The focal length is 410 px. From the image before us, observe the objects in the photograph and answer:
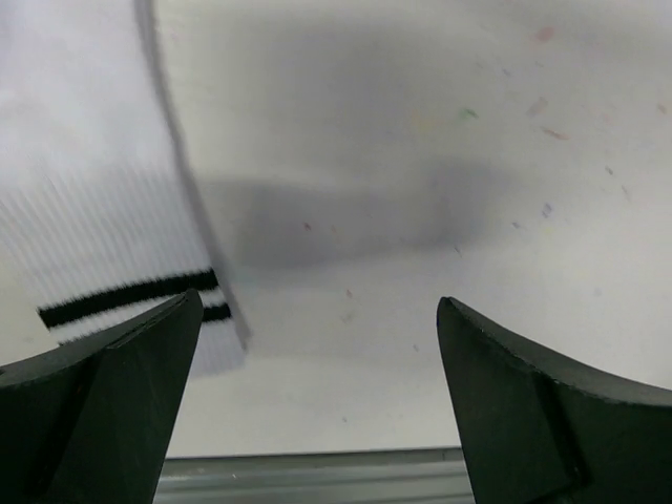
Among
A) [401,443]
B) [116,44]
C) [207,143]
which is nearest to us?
[116,44]

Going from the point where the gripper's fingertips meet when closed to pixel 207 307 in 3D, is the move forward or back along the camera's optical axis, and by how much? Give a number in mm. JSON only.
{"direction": "forward", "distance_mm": 37}

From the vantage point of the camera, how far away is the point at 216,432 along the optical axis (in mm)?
231

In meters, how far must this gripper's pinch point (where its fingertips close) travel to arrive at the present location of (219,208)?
0.06

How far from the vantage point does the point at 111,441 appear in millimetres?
91

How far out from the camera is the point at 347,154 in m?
0.16

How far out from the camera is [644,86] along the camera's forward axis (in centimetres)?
17.2

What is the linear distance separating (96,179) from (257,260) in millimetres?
69

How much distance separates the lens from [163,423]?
11.8 centimetres

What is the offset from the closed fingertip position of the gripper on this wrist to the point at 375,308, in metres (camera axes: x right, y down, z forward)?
(0.026, 0.009, 0.057)

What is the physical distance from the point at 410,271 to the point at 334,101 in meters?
0.09

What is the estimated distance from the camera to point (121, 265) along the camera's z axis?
16.7 centimetres

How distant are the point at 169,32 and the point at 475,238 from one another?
0.495ft

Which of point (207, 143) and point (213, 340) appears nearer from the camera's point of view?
point (207, 143)

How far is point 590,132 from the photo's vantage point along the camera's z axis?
17.9cm

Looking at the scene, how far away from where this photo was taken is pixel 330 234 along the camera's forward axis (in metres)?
0.18

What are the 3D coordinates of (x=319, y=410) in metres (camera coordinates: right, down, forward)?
(-0.009, 0.090, 0.238)

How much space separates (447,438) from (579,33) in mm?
245

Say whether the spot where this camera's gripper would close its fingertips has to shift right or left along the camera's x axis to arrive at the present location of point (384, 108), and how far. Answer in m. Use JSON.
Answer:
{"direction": "right", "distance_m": 0.025}

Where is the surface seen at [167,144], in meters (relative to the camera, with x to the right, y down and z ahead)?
(-0.060, -0.040, 0.147)

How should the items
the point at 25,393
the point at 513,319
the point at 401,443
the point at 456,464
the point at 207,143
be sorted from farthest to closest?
the point at 456,464, the point at 401,443, the point at 513,319, the point at 207,143, the point at 25,393

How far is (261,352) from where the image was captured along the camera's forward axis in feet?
0.68

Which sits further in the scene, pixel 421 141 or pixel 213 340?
pixel 213 340

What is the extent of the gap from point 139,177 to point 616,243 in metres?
0.23

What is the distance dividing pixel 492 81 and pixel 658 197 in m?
0.12

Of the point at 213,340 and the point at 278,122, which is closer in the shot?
the point at 278,122

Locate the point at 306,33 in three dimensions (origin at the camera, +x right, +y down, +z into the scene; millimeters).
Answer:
(-10, -75, 137)
